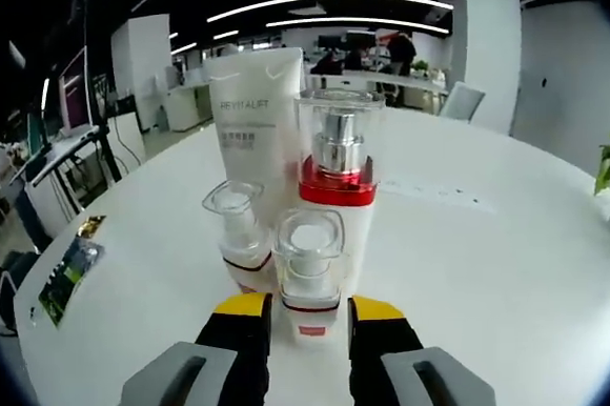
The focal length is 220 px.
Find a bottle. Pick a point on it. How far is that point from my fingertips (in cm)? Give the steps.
Where the fingertips would meet: pixel (326, 285), depth ≈ 12.8 cm
Bottle: pixel (339, 120), depth ≈ 9.2 cm
Forward = object depth − fingertip depth = 9.2 − 12.8 = -3.6 cm
Right of the fingertips ≈ 0.2 cm
Down from the fingertips ≈ -8.7 cm
Total distance = √(forward² + right² + down²) = √((-3.6)² + 0.2² + (-8.7)²) = 9.4 cm
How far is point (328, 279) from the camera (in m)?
0.085
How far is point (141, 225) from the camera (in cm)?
26.1
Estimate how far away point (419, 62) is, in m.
4.180
